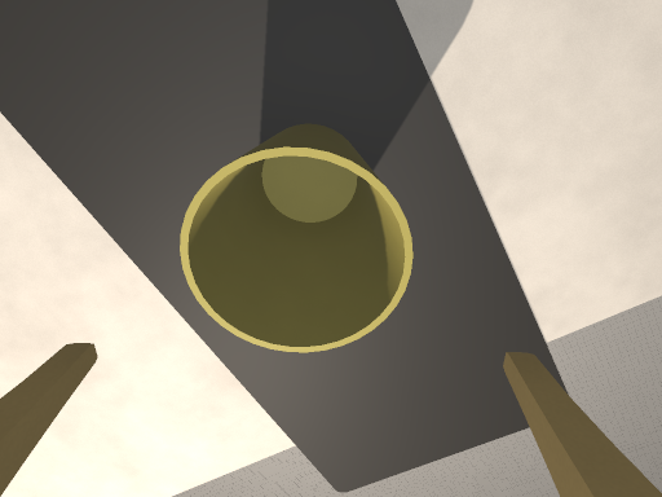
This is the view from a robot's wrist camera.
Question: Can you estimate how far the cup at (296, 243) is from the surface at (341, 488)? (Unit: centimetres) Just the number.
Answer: 26.2

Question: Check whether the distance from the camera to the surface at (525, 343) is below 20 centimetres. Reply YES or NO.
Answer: NO

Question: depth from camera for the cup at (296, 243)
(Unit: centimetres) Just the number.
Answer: 24.7

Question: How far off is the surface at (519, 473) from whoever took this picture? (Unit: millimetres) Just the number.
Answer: 1331

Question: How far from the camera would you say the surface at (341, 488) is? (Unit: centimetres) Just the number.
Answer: 39.0

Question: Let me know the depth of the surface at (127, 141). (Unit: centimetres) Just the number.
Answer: 24.9

